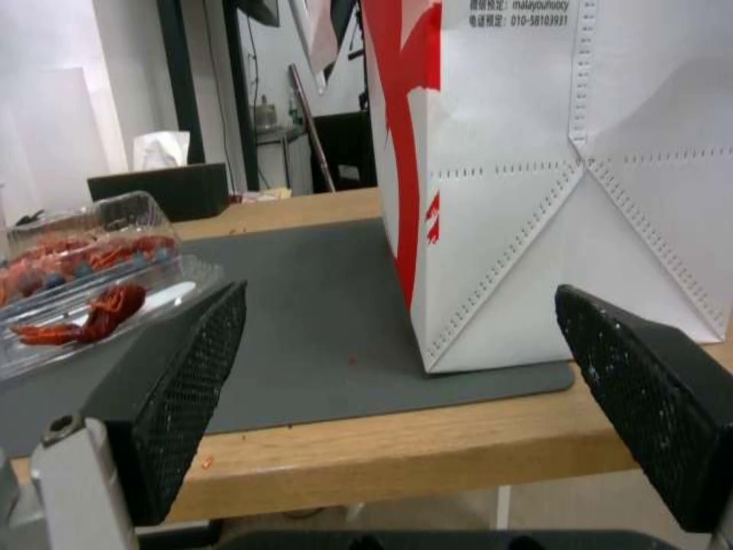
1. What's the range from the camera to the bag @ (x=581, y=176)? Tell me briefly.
21.9 cm from the camera.
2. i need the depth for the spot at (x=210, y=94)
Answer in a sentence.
I'd say 113.9 cm.
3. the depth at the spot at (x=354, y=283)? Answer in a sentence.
The spot at (x=354, y=283) sits about 41.1 cm away.
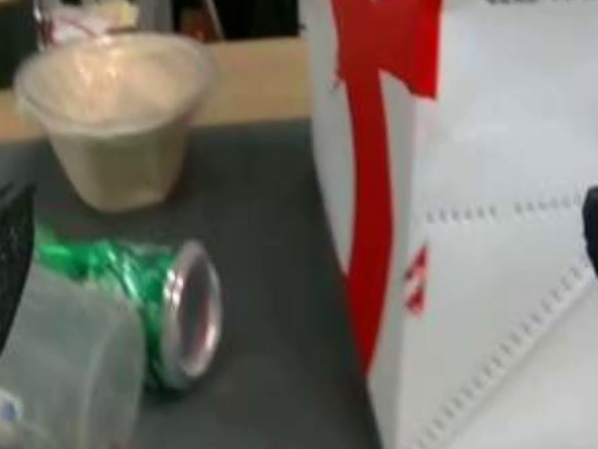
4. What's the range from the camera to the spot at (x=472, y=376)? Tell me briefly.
27.5 cm from the camera.
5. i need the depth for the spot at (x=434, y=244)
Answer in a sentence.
I'd say 25.0 cm.
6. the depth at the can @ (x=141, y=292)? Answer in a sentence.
The can @ (x=141, y=292) sits about 33.7 cm away.
